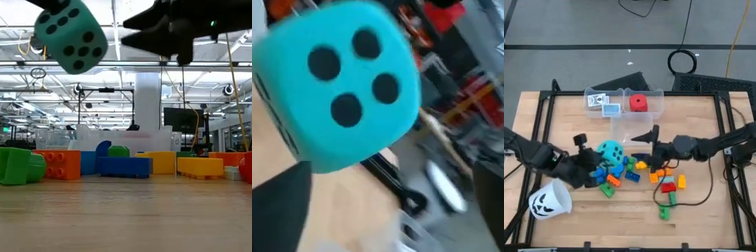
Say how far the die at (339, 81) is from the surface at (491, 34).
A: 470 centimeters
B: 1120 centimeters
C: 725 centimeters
A: 470 centimeters
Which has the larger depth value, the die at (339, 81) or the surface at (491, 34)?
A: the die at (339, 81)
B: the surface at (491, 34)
B: the surface at (491, 34)
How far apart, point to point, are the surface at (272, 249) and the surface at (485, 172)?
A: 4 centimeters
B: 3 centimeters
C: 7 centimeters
C: 7 centimeters
